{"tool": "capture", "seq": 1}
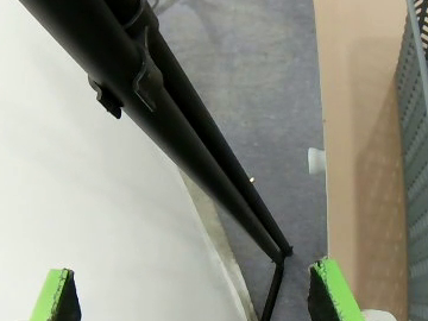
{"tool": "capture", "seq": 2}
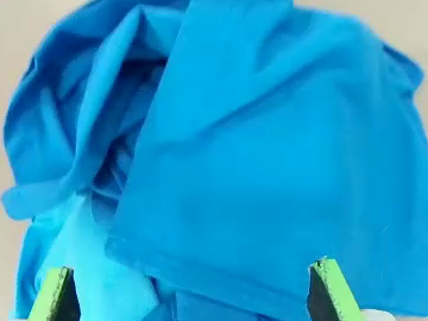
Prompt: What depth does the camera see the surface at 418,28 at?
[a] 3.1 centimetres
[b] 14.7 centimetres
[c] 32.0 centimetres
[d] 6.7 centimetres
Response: [c]

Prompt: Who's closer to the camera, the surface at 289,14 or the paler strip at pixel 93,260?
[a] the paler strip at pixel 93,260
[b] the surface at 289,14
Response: [b]

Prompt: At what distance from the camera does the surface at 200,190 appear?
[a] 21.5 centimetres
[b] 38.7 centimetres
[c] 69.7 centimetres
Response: [a]

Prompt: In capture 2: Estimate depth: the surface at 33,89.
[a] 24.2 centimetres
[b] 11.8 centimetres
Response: [a]

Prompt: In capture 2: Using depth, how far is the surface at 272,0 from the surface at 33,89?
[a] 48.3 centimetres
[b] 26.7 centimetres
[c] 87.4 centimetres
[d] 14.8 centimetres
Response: [d]

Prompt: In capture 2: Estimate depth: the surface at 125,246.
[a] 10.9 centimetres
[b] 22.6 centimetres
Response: [b]

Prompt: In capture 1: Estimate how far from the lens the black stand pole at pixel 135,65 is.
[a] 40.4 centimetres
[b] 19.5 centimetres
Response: [b]

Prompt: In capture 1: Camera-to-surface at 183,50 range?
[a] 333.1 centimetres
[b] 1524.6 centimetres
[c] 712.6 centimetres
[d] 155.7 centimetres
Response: [d]

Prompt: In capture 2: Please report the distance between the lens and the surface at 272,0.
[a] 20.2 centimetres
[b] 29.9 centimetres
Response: [a]

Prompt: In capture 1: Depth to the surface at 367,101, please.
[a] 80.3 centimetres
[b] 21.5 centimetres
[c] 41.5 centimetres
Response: [c]

